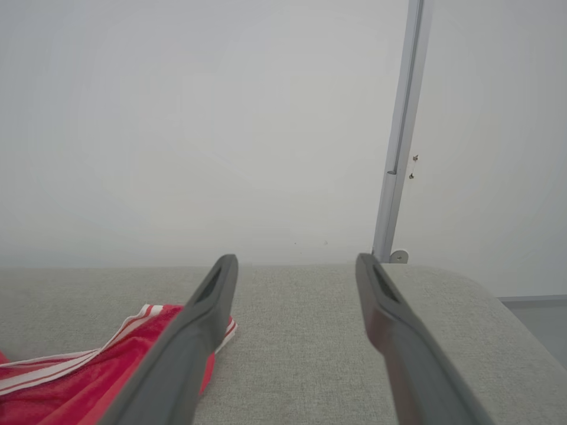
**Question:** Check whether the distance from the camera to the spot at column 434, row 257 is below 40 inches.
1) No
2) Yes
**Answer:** 2

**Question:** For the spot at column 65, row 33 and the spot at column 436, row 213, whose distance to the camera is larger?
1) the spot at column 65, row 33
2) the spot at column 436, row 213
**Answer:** 2

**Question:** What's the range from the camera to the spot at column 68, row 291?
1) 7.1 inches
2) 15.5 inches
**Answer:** 2

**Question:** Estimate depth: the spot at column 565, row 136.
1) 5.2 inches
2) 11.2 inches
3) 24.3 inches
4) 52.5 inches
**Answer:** 3

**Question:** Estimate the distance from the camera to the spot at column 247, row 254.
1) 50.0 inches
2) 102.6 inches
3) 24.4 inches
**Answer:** 3

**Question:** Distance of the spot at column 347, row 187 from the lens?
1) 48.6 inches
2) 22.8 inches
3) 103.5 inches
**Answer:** 2

